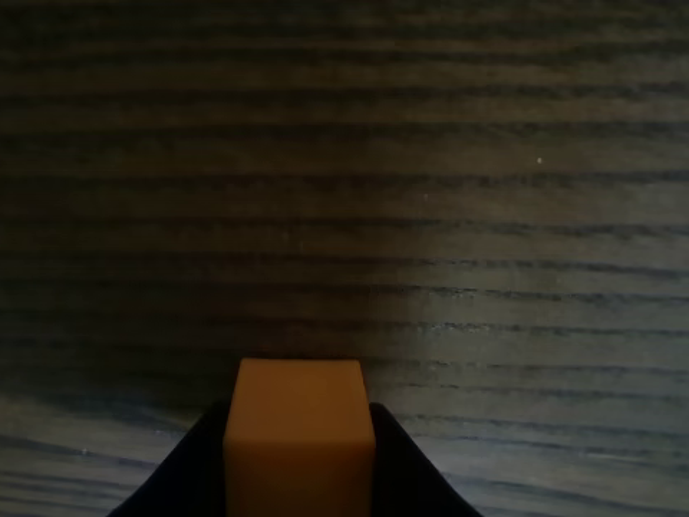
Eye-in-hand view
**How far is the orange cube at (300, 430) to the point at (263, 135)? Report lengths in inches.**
roughly 2.1 in

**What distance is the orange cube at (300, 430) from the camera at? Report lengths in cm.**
roughly 8.0 cm

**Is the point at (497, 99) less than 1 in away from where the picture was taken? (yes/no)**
no

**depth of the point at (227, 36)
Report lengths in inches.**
roughly 3.2 in

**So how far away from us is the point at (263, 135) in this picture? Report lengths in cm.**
roughly 8.7 cm

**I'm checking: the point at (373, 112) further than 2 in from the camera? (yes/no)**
yes

